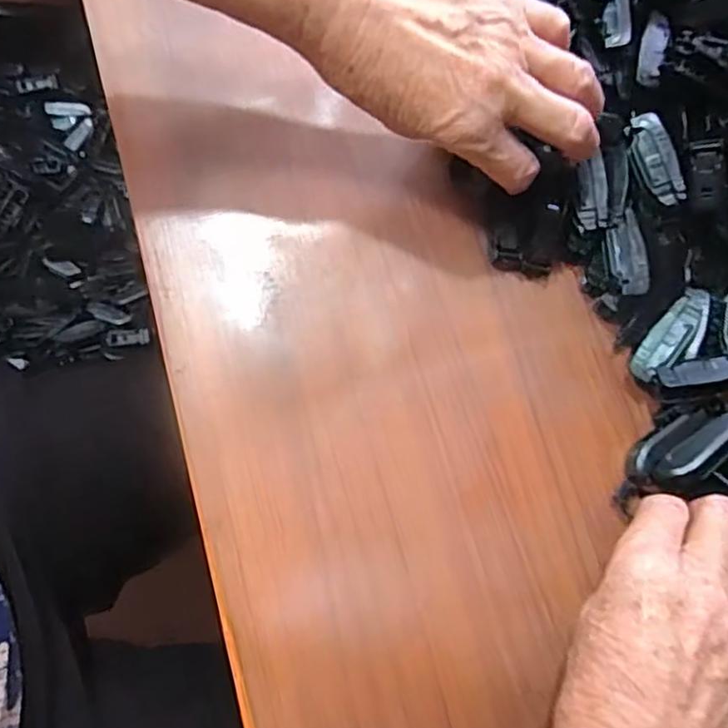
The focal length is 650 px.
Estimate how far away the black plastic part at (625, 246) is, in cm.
34.4
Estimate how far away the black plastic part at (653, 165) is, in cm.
33.6
